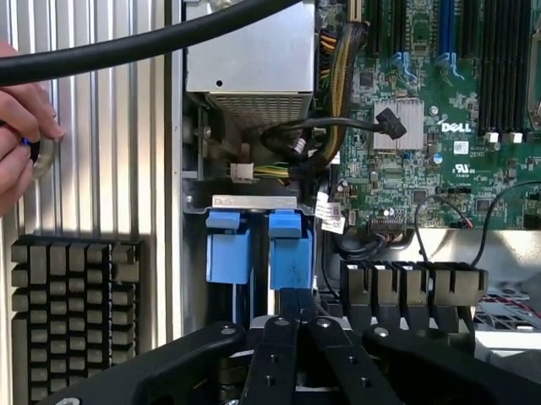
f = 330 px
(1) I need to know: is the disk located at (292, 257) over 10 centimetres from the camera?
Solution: Yes
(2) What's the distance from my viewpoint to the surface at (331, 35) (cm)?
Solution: 27.1
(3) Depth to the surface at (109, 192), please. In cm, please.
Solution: 34.2
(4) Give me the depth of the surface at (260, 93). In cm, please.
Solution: 16.1
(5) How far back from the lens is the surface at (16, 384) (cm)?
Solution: 32.2
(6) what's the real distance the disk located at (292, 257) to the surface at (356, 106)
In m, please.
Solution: 0.188
